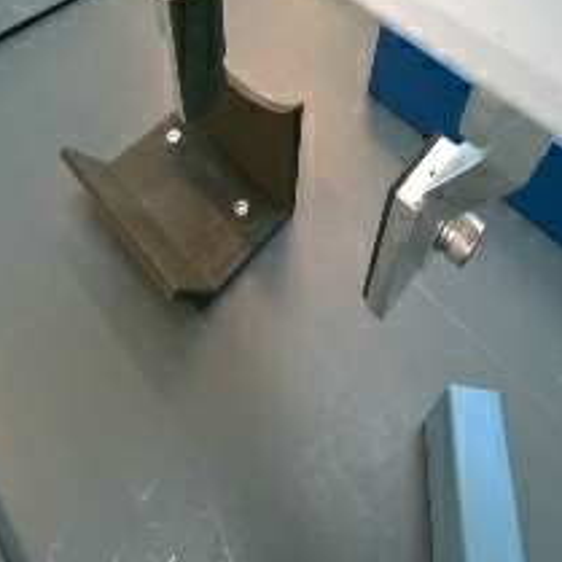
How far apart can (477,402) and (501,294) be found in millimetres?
98

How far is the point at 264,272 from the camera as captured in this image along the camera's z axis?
0.925ft

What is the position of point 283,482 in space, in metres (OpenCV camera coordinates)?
(0.001, 0.081, 0.228)

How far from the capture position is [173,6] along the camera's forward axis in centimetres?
15.3

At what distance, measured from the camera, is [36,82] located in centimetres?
35.2

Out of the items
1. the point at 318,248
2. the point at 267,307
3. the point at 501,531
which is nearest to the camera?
the point at 501,531

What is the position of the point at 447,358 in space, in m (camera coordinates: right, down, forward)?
(0.102, 0.036, 0.262)

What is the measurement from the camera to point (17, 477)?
22.1 cm

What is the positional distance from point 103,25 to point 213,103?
0.27 m

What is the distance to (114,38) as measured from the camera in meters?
0.38

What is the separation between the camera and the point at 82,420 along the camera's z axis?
235mm

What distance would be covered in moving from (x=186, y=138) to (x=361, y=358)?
18.1cm

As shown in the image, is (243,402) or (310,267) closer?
(243,402)

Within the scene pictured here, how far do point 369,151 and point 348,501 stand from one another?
0.656 ft

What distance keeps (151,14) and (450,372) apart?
0.36 metres

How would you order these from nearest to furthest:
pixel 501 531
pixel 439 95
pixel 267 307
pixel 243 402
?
1. pixel 501 531
2. pixel 243 402
3. pixel 267 307
4. pixel 439 95

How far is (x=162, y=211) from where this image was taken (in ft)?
0.95

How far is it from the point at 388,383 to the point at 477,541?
0.08 meters

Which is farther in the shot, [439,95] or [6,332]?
[439,95]

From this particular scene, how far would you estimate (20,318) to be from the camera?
10.19 inches

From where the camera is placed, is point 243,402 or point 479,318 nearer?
point 243,402

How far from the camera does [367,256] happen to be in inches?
11.39

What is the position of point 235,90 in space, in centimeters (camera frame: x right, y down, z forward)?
(-3.0, -9.4, 27.2)
